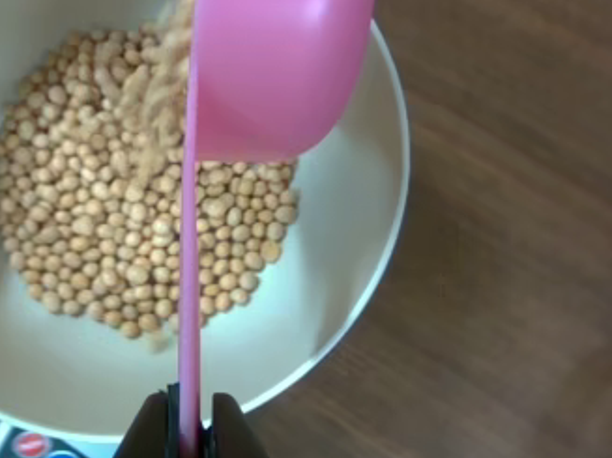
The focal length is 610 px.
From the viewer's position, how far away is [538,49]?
30.1cm

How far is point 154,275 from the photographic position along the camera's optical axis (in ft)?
0.73

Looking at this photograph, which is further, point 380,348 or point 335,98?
point 380,348

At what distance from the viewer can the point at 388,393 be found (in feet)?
0.88

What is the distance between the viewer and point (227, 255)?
0.23 meters

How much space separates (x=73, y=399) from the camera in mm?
175

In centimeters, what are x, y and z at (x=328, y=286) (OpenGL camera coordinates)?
(0.6, -1.8, -19.5)

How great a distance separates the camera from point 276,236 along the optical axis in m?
0.23

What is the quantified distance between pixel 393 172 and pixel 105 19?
0.418ft

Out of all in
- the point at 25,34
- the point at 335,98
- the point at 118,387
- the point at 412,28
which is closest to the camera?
the point at 335,98

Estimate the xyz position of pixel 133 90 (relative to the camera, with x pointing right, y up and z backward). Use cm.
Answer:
(-6.5, 5.3, -22.2)

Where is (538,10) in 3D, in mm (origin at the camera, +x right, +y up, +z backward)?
(107, 103, -304)

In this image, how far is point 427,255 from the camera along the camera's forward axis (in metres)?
0.28

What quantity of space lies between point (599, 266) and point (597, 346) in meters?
0.03

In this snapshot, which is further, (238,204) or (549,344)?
(549,344)

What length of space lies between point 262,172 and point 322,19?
130 mm

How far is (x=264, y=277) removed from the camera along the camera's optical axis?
9.01 inches

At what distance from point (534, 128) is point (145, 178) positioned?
0.587ft

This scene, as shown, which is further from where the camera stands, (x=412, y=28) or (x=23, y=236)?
(x=412, y=28)

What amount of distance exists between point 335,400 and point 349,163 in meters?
0.11

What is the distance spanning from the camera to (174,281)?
0.728 ft

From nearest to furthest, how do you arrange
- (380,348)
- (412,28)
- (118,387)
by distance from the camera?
(118,387) < (380,348) < (412,28)
